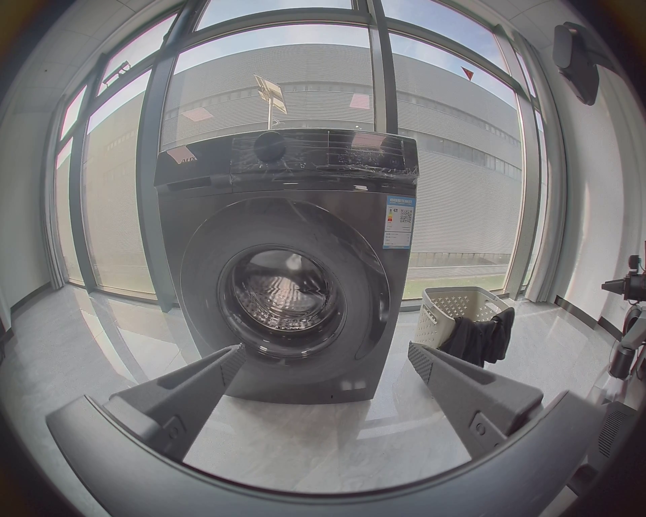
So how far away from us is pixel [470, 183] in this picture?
36.1 in
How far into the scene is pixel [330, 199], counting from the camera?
12.3 in
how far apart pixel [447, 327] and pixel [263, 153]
28.2 in
